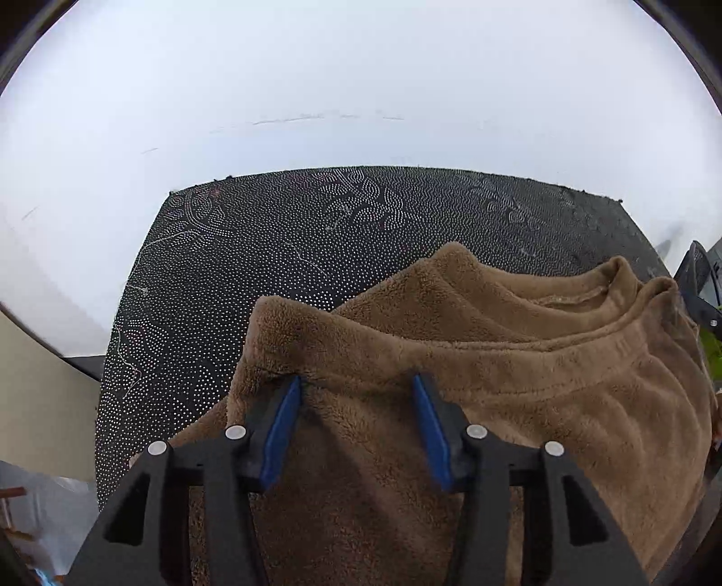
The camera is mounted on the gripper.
Quick one: the spot at pixel 363,81 nearer the lens than the spot at pixel 408,157?
yes
Please verify whether the lens is less than 20 cm from the spot at pixel 414,149.
no
Looking at this photo, what's the depth of the spot at pixel 484,260 (cm)? No need to be exact.
20 cm
